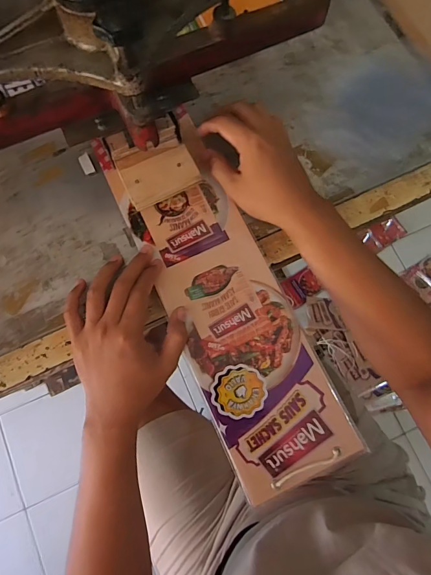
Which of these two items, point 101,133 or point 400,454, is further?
point 400,454

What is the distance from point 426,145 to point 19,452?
4.537 feet

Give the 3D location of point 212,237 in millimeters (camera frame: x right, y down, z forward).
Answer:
(-3, -57, 418)

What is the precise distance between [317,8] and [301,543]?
0.574 meters

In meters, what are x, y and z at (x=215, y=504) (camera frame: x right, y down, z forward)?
(0.000, 0.320, 0.540)

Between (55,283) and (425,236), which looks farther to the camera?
(425,236)

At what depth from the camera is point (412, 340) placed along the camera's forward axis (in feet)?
1.310

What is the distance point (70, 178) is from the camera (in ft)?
1.429

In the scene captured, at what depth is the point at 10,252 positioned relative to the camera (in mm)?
413

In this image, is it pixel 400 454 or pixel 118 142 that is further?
pixel 400 454

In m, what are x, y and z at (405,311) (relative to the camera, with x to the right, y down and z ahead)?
(0.210, 0.026, 0.405)

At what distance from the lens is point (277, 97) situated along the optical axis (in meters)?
0.469

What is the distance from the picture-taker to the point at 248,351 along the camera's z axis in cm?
38.8

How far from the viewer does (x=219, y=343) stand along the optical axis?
39.0 cm

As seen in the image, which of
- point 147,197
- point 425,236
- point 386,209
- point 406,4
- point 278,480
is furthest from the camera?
point 425,236

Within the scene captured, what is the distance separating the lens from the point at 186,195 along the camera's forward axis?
428 mm

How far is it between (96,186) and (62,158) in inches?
2.31

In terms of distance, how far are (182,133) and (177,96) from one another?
41 millimetres

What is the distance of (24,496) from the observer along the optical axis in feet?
3.894

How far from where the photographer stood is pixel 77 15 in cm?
28.6

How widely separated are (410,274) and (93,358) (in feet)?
4.324

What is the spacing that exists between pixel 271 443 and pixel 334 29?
1.766 ft

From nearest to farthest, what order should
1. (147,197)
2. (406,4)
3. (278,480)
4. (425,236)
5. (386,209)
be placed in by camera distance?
(278,480)
(147,197)
(386,209)
(406,4)
(425,236)
